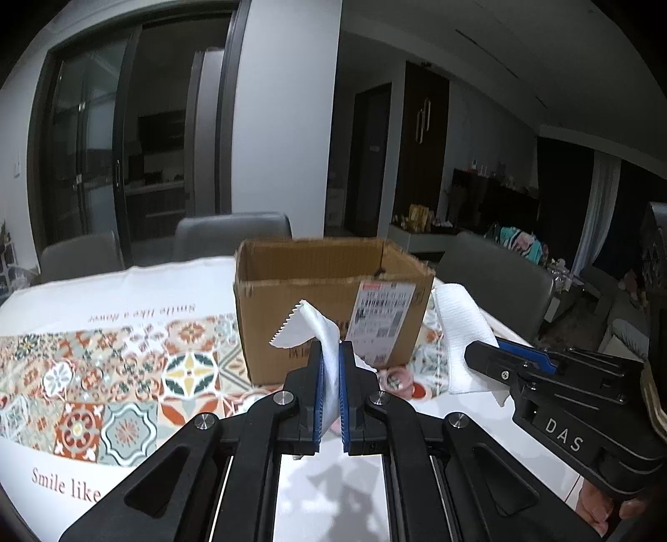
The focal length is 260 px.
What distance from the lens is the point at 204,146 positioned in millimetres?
1258

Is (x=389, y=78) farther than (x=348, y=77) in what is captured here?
No

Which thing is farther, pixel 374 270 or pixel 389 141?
pixel 389 141

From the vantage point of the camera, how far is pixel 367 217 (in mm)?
3267

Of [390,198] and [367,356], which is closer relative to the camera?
[367,356]

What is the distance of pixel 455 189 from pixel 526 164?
2.219 metres

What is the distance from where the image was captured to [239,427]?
6.6 centimetres

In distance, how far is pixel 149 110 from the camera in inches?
82.78

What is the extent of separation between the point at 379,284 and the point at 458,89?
3.421m

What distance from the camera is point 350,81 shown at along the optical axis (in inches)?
110.79

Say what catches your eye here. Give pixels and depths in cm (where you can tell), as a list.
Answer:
- open cardboard box [334,309]: 27.7 cm
- pink roll [396,377]: 33.6 cm
- tile-patterned cloth [104,375]

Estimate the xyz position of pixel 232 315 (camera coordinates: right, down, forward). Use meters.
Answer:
(-0.181, 0.059, 0.448)

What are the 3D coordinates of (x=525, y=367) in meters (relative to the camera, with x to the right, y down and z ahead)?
(0.104, 0.045, 0.102)

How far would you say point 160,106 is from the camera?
214.8 cm

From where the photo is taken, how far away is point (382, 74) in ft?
7.459

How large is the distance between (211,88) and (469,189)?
294.8cm

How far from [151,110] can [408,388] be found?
12.576 feet

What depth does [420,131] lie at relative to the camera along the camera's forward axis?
7.405 feet
